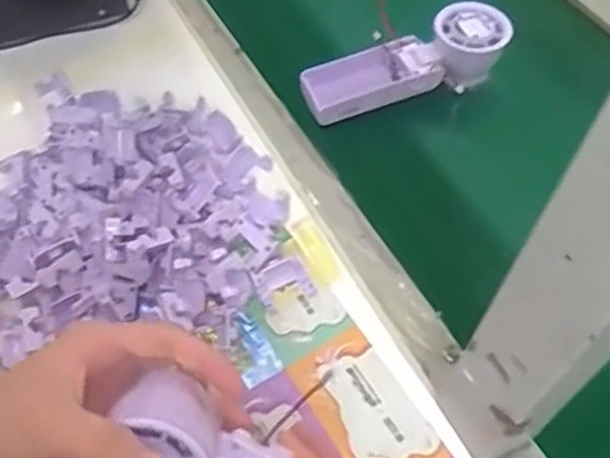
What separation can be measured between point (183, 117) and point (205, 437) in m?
0.268

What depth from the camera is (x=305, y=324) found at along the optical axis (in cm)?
45.3

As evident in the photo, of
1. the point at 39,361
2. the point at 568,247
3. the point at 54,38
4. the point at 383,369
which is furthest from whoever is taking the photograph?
the point at 54,38

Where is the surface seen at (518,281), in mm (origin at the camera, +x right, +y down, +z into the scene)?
(85, 20, 302)

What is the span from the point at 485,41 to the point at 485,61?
0.021 meters

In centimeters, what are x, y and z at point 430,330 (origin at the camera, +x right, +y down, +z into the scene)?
(7.8, 6.3, 47.1)

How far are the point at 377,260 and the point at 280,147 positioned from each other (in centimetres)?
11.3

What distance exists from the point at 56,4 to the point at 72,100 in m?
0.103

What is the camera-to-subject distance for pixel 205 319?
448 mm

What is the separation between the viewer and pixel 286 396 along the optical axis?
435mm

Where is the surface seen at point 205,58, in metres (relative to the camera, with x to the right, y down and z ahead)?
(-0.081, -0.138, 0.541)

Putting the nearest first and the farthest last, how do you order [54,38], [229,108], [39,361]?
[39,361] < [229,108] < [54,38]

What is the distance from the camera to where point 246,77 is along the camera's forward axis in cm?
57.7

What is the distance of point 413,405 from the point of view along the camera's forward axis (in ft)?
1.412

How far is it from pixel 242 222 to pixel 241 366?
0.311 feet

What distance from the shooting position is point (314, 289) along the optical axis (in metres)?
0.459

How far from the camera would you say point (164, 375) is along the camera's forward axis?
0.344 metres

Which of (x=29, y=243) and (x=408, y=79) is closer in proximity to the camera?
(x=29, y=243)

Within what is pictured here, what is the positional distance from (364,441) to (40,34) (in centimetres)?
43.0

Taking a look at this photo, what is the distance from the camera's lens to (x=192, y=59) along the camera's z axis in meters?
0.543

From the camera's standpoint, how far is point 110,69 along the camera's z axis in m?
0.565

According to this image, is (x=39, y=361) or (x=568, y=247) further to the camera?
(x=39, y=361)

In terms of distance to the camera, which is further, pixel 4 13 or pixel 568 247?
pixel 4 13
